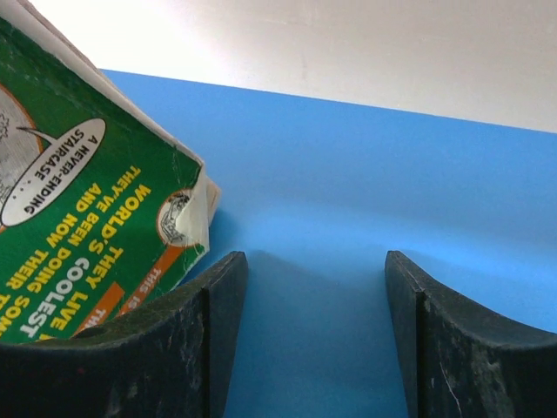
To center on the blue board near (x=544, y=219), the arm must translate right.
